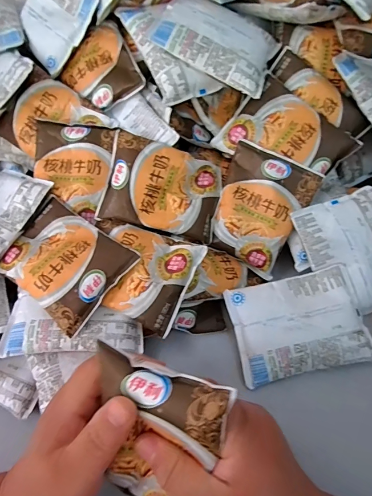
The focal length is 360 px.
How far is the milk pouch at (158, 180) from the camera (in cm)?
38.4
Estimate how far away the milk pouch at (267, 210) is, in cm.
38.8
